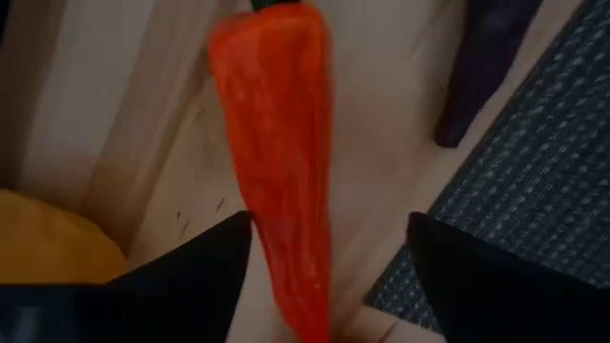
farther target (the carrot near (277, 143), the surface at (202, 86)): The surface at (202, 86).
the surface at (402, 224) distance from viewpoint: 134 mm.
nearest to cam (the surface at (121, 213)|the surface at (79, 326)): The surface at (79, 326).
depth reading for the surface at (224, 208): 128 mm.
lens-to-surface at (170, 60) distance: 108 mm.
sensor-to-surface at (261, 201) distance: 85 mm.
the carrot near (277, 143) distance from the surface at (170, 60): 60 mm.
